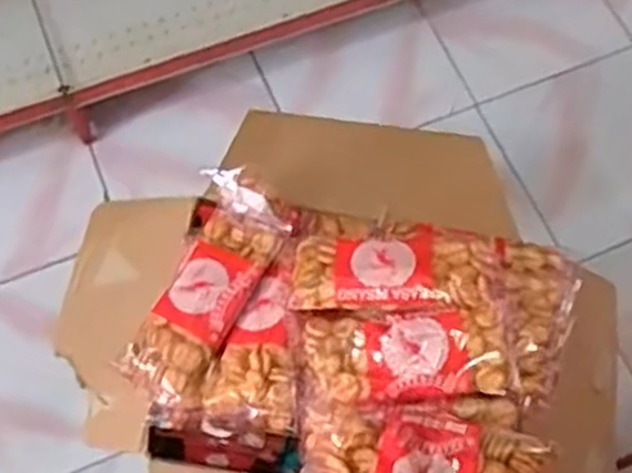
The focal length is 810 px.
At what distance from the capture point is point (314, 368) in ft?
2.38

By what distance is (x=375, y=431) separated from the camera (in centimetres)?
68.7

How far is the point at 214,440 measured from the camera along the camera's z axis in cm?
76.7

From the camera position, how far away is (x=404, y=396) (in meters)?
0.71

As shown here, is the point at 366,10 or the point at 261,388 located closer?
the point at 261,388

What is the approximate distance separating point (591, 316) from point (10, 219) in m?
0.83

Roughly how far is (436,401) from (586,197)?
678mm

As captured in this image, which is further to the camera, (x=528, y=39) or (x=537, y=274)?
(x=528, y=39)

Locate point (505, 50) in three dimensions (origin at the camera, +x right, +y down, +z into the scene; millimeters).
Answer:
(306, -301, 1320)

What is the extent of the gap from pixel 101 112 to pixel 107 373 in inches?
20.36

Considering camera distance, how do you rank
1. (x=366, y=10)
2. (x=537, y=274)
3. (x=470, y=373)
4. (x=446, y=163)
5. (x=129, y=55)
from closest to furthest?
(x=470, y=373)
(x=537, y=274)
(x=446, y=163)
(x=129, y=55)
(x=366, y=10)

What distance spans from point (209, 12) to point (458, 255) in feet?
2.08

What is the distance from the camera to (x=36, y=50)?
1.11 metres

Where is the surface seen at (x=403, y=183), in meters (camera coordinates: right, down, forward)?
(0.096, -0.059, 0.899)

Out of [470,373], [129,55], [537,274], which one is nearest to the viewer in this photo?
[470,373]

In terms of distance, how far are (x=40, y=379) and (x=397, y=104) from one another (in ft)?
2.26

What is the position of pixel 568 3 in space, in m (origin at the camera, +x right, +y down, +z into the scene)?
(0.409, -0.379, 1.328)

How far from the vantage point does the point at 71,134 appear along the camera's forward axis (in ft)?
4.00

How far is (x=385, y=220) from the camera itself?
0.84 m

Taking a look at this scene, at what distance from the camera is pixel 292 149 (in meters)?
0.91

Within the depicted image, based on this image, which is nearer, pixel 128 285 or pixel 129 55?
pixel 128 285

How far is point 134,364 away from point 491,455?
325 millimetres

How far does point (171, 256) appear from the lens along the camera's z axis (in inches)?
35.09
